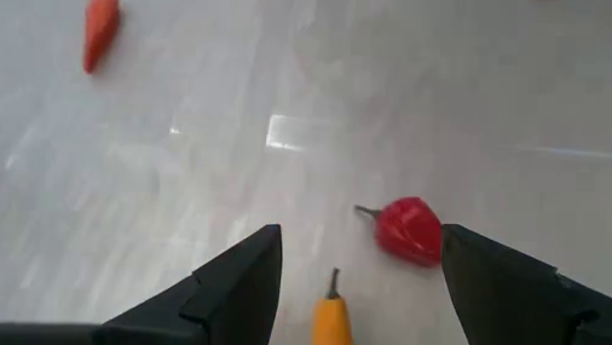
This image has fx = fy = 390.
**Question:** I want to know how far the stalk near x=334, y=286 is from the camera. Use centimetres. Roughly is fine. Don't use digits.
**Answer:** seventeen centimetres

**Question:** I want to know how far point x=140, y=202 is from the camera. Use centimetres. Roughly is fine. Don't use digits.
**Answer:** nineteen centimetres

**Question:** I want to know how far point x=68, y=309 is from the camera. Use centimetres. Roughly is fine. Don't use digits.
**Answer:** seventeen centimetres

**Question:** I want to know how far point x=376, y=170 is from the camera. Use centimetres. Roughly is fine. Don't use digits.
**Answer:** twenty centimetres

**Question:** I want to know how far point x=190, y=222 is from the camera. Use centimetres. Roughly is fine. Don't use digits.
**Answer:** nineteen centimetres

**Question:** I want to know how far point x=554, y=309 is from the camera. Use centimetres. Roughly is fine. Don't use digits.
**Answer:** six centimetres

